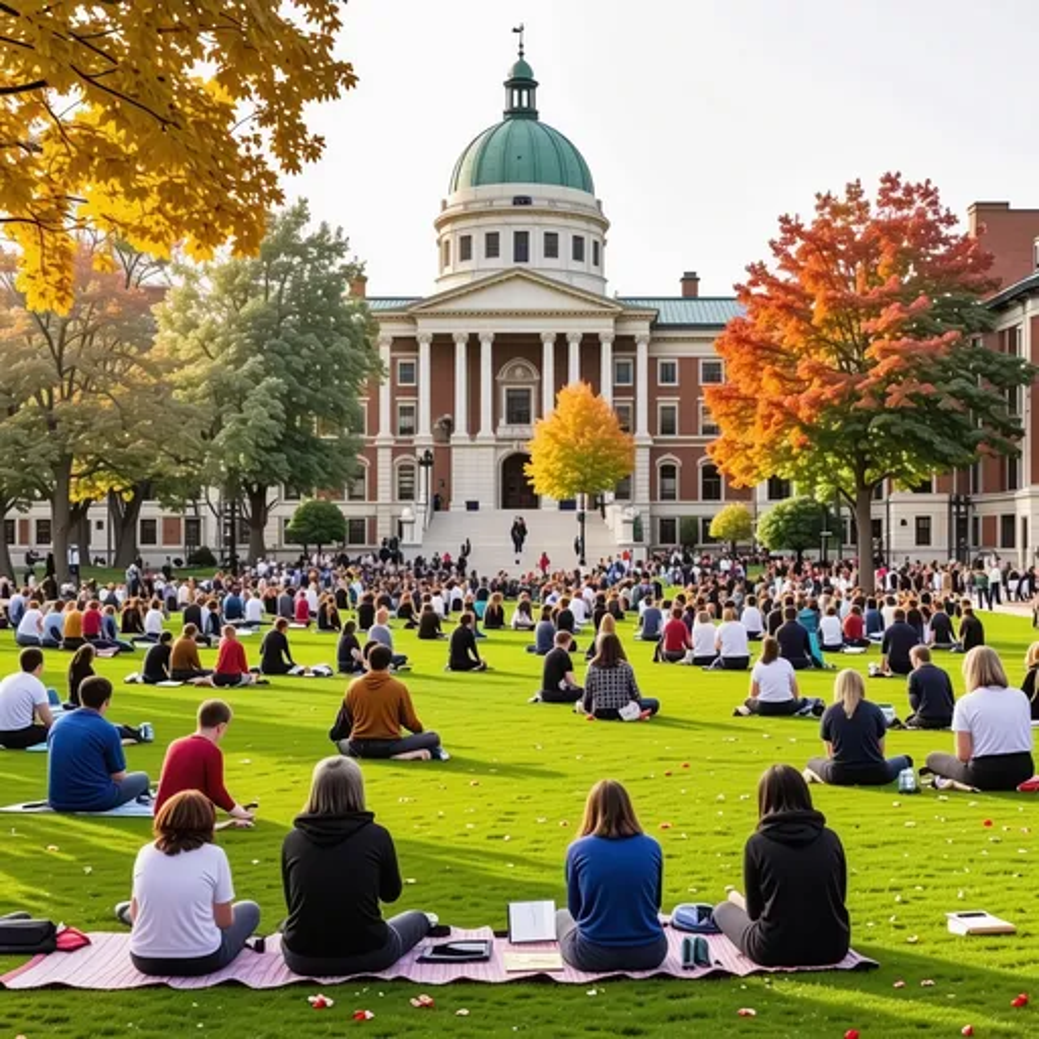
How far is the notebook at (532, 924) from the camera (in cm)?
839.8
